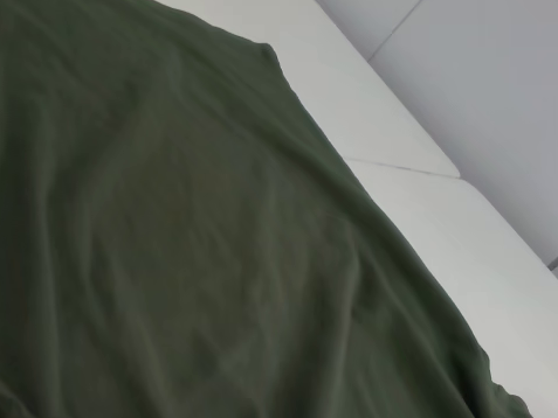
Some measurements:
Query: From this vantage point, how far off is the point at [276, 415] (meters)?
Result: The depth of the point at [276, 415] is 0.348 m.
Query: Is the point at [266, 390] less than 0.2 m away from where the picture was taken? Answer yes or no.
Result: No
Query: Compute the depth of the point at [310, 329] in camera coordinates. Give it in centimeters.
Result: The point at [310, 329] lies at roughly 42.5 cm from the camera.
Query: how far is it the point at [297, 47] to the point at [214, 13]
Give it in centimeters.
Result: The vector from the point at [297, 47] to the point at [214, 13] has a length of 14.2 cm.
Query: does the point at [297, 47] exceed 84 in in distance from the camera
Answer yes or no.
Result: No
